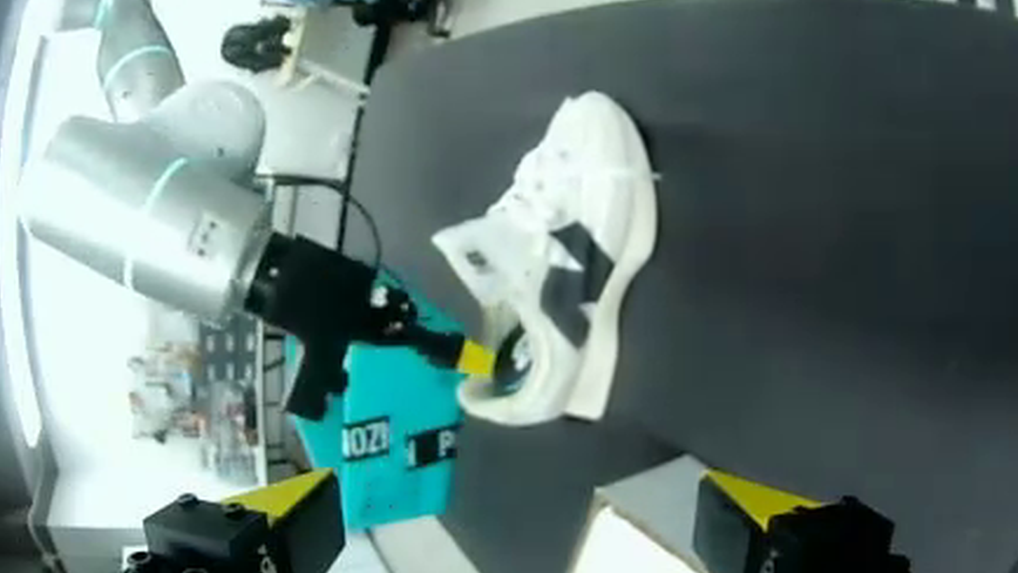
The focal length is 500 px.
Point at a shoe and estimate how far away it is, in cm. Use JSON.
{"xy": [550, 261], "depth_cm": 37.8}
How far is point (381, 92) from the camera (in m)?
0.945
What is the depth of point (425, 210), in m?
0.734
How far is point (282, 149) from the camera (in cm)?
284.3
